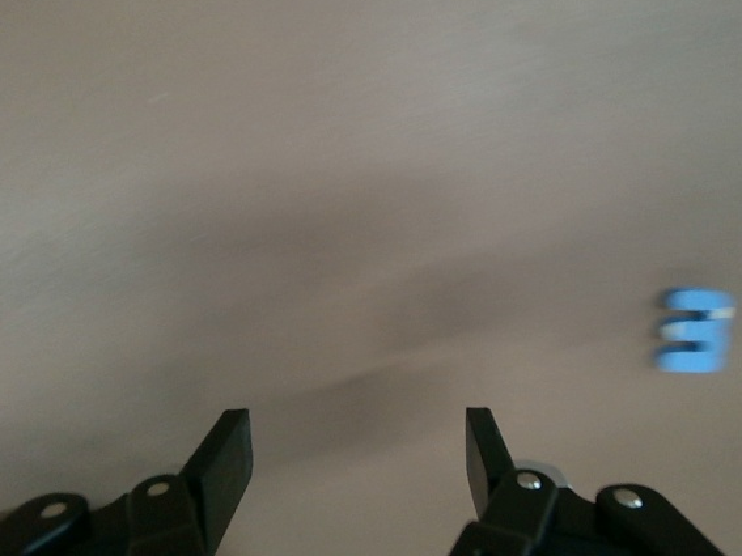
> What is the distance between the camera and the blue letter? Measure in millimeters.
217 mm
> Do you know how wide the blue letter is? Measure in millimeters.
34 mm
